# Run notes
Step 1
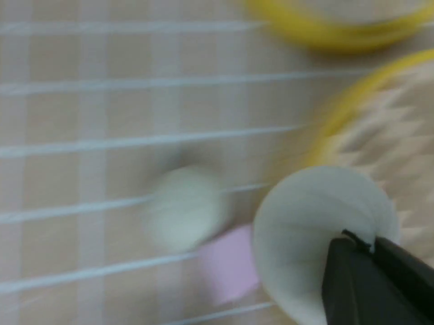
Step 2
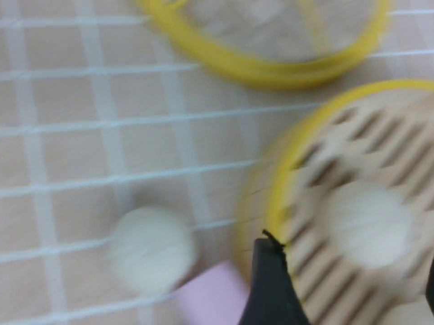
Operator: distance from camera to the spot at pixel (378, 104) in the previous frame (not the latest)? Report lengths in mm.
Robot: 288
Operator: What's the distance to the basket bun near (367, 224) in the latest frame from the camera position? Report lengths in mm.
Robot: 230
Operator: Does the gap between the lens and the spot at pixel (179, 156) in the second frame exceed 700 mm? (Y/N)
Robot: N
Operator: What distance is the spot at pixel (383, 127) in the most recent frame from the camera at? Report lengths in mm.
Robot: 289
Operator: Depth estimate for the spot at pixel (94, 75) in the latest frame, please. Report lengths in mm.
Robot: 272
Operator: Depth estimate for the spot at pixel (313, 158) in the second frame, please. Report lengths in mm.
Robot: 266
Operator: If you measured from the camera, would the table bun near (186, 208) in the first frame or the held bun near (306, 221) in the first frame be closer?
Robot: held bun
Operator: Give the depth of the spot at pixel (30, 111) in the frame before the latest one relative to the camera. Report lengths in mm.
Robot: 256
